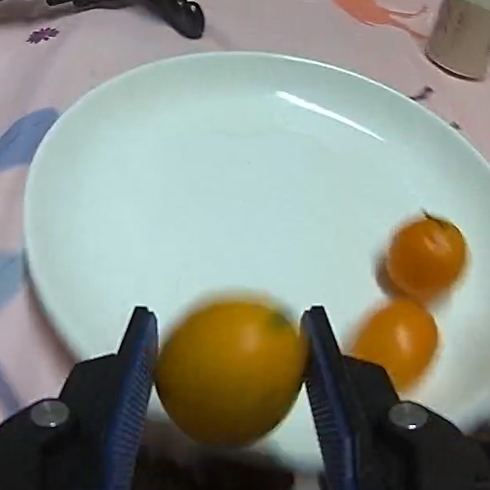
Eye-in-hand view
Camera-wise, the drink can or the white plate, which is closer?
the white plate
For a 3 inches opening, is the orange fruit near x=227, y=379 narrow enough? (yes/no)
yes
What's the distance from my viewpoint to the orange fruit near x=227, y=379?
4.0 inches
